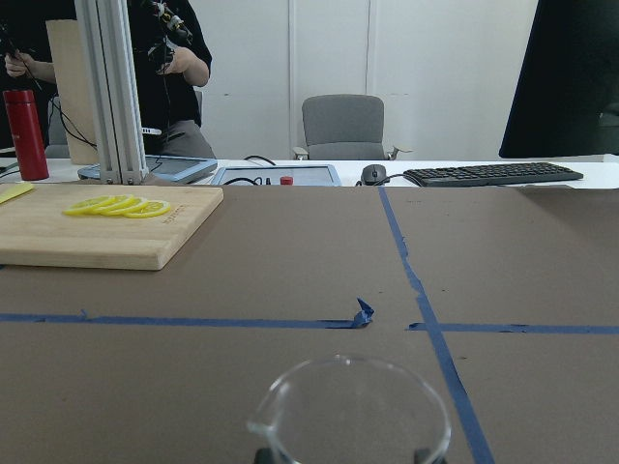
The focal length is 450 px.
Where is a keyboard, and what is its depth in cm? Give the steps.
Location: (508, 173)
Opposite edges: (410, 180), (571, 170)
Apparent size = √((571 − 410)² + (180 − 170)²) = 161 px
True size ≈ 44.1 cm
Depth = focal length × true size / apparent size = 450 × 44.1 / 161 = 123.3 cm
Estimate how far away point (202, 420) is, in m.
0.249
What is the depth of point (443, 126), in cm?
255.1
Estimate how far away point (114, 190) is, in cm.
61.6
